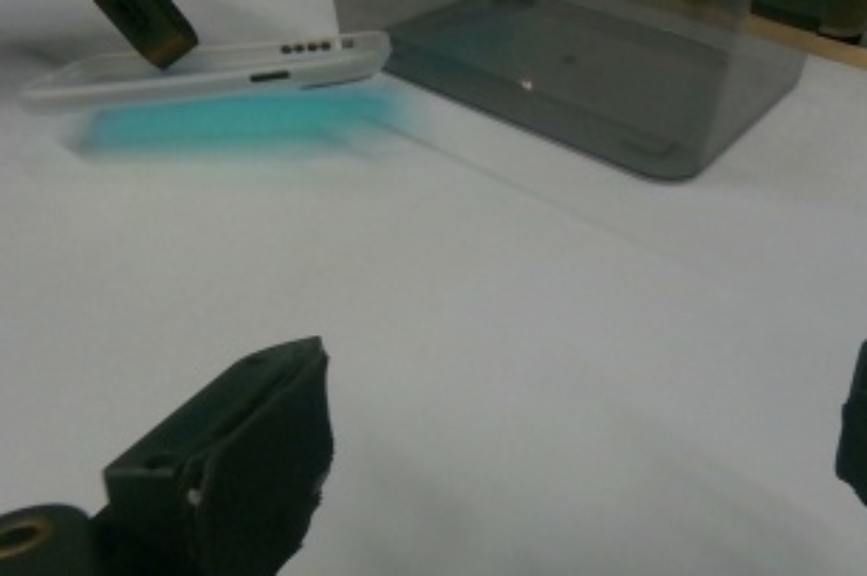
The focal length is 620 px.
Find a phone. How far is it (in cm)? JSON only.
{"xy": [105, 80], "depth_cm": 28.6}
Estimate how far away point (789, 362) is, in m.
0.201
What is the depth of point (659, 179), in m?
0.272
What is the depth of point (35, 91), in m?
0.268
